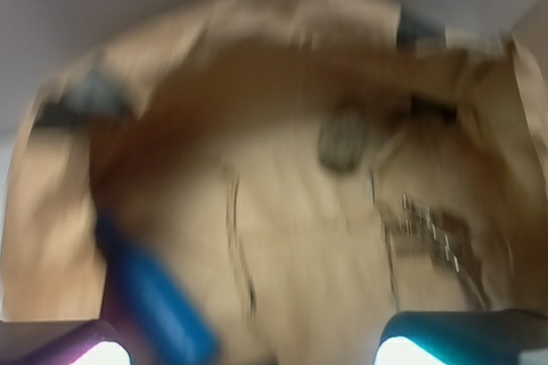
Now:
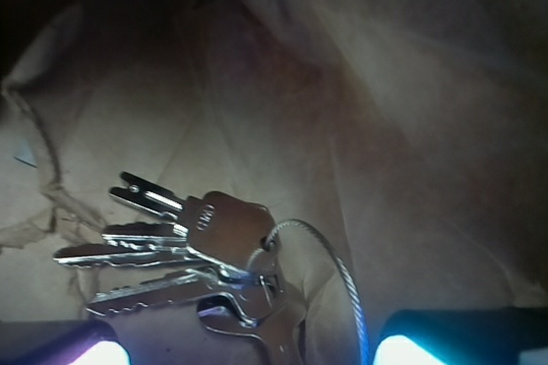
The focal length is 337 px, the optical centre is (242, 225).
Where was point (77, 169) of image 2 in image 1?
[380, 194]
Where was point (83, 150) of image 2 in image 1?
[382, 187]
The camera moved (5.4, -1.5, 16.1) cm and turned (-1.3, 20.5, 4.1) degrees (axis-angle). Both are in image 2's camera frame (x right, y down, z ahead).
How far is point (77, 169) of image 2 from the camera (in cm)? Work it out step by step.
Same point in image 1: (380, 194)
Lens distortion: small
Without the rotation = (380, 194) rotated by (1.3, -20.5, -4.1) degrees = (250, 184)
Parallax in x = 250 - 77 = 173 px
Pixels from centre = 250 - 242 = 8 px
Depth = (focal length × move right - pixels from centre × move ahead) / parallax = (337 × 5.4 - 8 × 16.1) / 173 = (1819.8 - 128.8) / 173 = 1691 / 173 = 9.8 cm
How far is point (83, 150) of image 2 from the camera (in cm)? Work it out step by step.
Same point in image 1: (382, 187)
Lens distortion: small
Without the rotation = (382, 187) rotated by (1.3, -20.5, -4.1) degrees = (251, 177)
Parallax in x = 251 - 83 = 168 px
Pixels from centre = 251 - 242 = 9 px
Depth = (focal length × move right - pixels from centre × move ahead) / parallax = (337 × 5.4 - 9 × 16.1) / 168 = (1819.8 - 144.9) / 168 = 1674.9 / 168 = 10.0 cm
